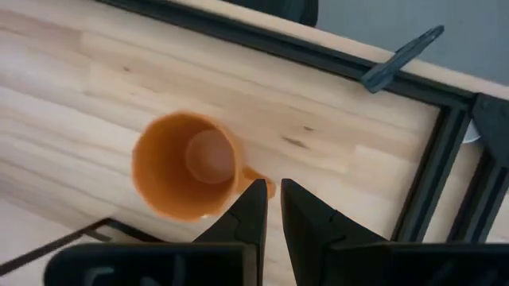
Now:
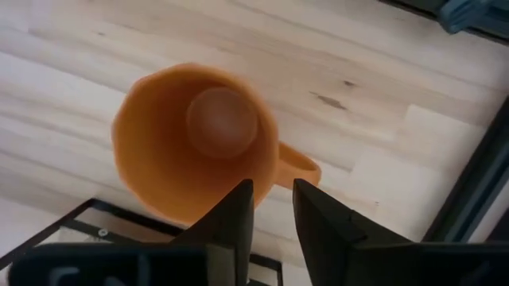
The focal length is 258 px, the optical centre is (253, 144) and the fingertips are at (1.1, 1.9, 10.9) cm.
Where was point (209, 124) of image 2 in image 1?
[203, 157]
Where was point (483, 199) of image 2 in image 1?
[421, 220]
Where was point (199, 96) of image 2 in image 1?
[195, 136]
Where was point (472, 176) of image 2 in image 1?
[411, 202]
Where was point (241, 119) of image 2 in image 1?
[226, 154]
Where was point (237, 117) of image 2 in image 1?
[224, 152]
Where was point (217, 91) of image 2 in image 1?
[209, 133]
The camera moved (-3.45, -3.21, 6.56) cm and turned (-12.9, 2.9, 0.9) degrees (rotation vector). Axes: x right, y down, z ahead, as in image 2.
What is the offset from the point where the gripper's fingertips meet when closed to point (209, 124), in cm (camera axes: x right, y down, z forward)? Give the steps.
Match in image 1: (203, 157)
Lens distortion: small
With the camera's turn undone = (203, 157) rotated by (12.9, -2.9, -0.9) degrees = (188, 99)
Parallax in y = 99 - 124 = -25 px
Pixels from centre = 99 - 144 = -45 px
Depth = (focal length × move down - pixels from centre × move ahead) / parallax = (258 × (-3.21) - (-45) × 6.56) / (-25) = (-828.18 - (-295.2)) / (-25) = -532.98 / (-25) = 21.3 cm
Right of the camera = (x - centre x) × depth / focal length = (209 - 253) × 21.3 / 258 = -3.6 cm
Down from the camera = (y - centre y) × depth / focal length = (124 - 144) × 21.3 / 258 = -1.7 cm
From the fingertips = (right, down, depth) - fingertips = (-3.6, -1.7, 21.3) - (1.1, 1.9, 10.9) = (-4.7, -3.6, 10.4) cm
Is that point where the fingertips would close? no
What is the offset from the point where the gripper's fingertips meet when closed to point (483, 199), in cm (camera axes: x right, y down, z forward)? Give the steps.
Match in image 1: (421, 220)
Lens distortion: small
With the camera's turn undone = (421, 220) rotated by (12.9, -2.9, -0.9) degrees = (398, 156)
Parallax in x = 398 - 483 = -85 px
Pixels from centre = 398 - 253 = 145 px
Depth = (focal length × move right - pixels from centre × move ahead) / parallax = (258 × (-3.45) - 145 × 6.56) / (-85) = (-890.1 - 951.2) / (-85) = -1841.3 / (-85) = 21.7 cm
Right of the camera ≈ 19.7 cm
Down from the camera ≈ 4.6 cm
From the fingertips = (right, down, depth) - fingertips = (19.7, 4.6, 21.7) - (1.1, 1.9, 10.9) = (18.6, 2.7, 10.8) cm
Is that point where the fingertips would close? no
